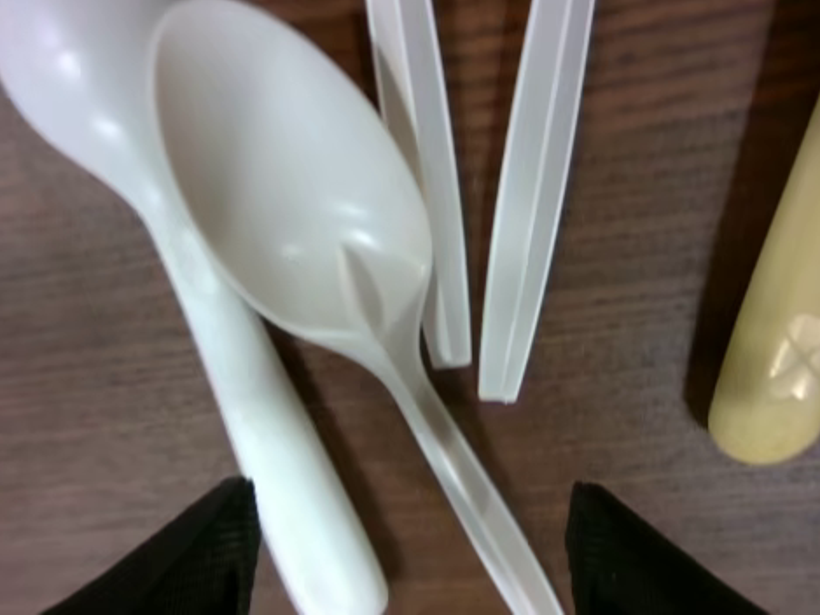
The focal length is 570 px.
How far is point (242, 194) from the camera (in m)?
0.093
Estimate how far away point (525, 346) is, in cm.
11.2
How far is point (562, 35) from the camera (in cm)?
9.4
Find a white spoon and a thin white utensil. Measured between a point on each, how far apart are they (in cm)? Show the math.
White spoon: at (69, 32), depth ~ 8.6 cm
Thin white utensil: at (562, 14), depth ~ 9.3 cm
Gap across the image ~ 7.7 cm
Depth gap = 9.3 - 8.6 = 0.7 cm
Total distance = sqrt(gap across the image**2 + depth gap**2) = sqrt(7.7**2 + 0.7**2) = 7.7 cm
